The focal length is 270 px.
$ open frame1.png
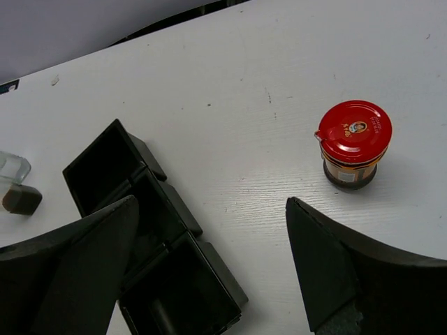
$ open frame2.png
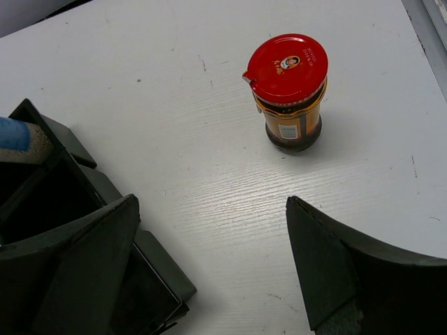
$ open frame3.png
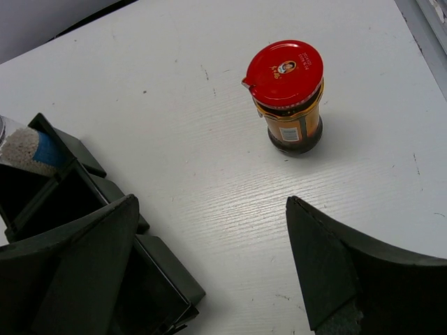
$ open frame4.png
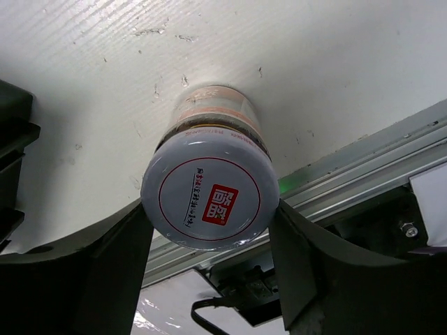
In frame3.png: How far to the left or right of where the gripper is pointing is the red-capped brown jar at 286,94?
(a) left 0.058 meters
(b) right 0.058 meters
b
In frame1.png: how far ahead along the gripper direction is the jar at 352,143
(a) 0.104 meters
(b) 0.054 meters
a
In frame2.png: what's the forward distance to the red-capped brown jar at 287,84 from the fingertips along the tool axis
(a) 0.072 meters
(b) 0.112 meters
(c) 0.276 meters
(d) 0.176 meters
b
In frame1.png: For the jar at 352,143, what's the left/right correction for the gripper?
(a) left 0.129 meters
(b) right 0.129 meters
b
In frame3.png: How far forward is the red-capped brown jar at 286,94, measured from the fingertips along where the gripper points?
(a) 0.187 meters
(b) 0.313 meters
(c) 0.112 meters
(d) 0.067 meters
c
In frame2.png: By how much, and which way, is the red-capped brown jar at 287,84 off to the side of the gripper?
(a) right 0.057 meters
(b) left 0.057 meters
a
